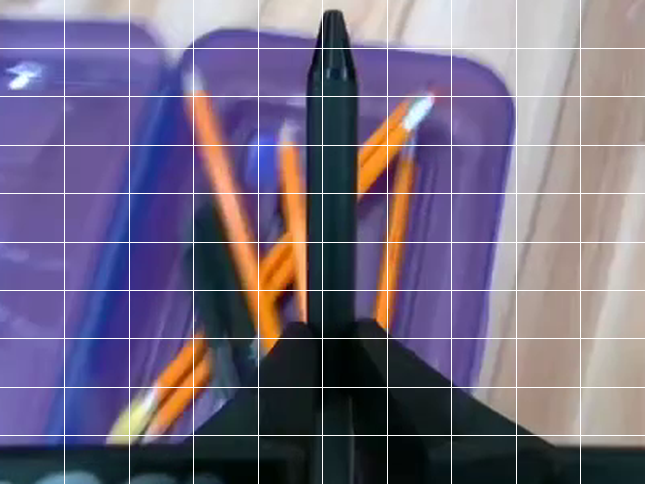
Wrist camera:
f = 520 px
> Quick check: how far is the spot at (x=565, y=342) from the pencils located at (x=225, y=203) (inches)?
~5.8 in
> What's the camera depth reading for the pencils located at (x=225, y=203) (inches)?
~8.1 in
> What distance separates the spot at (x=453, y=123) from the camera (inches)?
~8.7 in
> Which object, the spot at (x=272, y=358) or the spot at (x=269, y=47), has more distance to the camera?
The spot at (x=269, y=47)
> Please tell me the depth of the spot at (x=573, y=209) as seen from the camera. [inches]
~8.9 in
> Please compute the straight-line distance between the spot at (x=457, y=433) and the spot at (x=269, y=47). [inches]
~7.7 in
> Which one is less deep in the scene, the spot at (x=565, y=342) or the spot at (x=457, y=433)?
The spot at (x=457, y=433)
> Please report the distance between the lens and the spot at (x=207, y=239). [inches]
~7.9 in
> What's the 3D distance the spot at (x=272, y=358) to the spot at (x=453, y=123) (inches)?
~6.5 in
